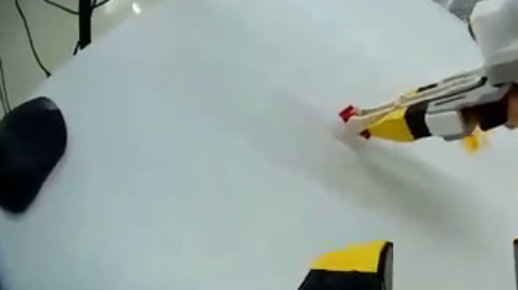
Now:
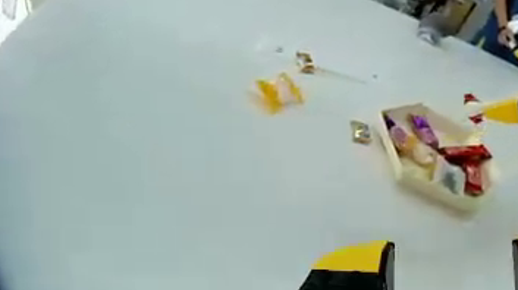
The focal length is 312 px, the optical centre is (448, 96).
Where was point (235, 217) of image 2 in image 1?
[454, 231]
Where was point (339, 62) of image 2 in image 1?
hidden
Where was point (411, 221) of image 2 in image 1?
out of view
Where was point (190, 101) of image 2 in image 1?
hidden
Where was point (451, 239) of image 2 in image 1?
out of view
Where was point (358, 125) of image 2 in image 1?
out of view
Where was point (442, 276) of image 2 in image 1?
out of view
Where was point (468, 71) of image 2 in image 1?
out of view
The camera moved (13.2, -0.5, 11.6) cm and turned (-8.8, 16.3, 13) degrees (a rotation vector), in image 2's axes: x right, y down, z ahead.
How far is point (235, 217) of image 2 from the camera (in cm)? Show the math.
Same point in image 1: (454, 231)
Lens distortion: too large to triangulate
Depth ≈ 21.3 cm
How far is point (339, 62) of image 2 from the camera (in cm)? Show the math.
Same point in image 1: hidden, so can't triangulate
Depth ≈ 56.9 cm
